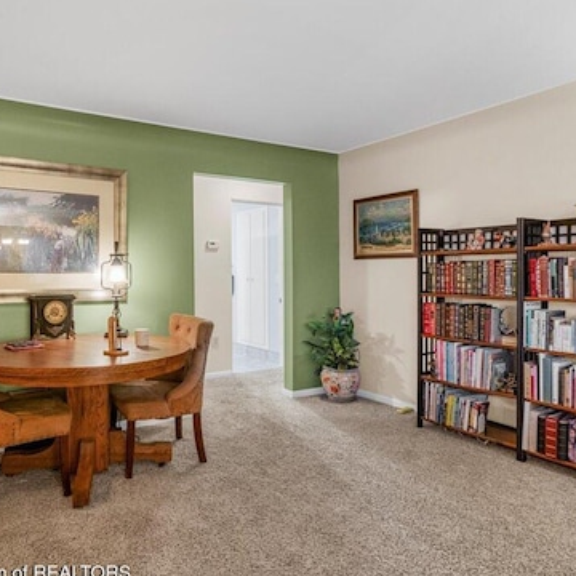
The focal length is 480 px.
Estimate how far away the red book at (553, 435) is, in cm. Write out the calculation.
Opposite edges: (553, 413), (551, 457)
Real size: about 28.4 cm
Size in the image = sqrt((553 - 551)^2 + (457 - 413)^2) = 44 px
Distance = focal length * real size / size in the image = 480 * 28.4 / 44 = 309.8 cm
